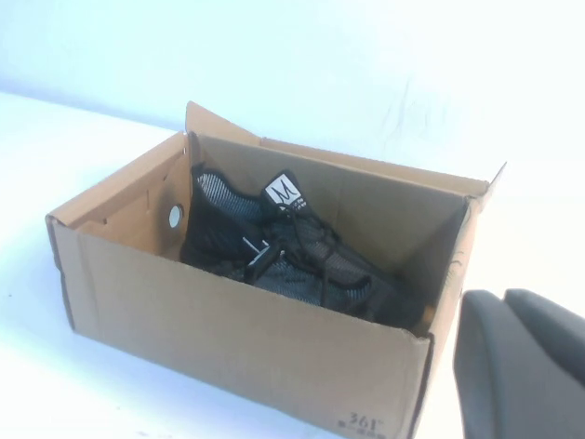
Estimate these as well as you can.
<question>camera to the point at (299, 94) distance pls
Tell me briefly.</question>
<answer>About 32.4 inches from the camera.</answer>
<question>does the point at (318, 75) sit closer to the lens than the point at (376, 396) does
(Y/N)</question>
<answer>N.</answer>
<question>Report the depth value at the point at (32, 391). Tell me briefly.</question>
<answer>Estimated at 18.2 inches.</answer>
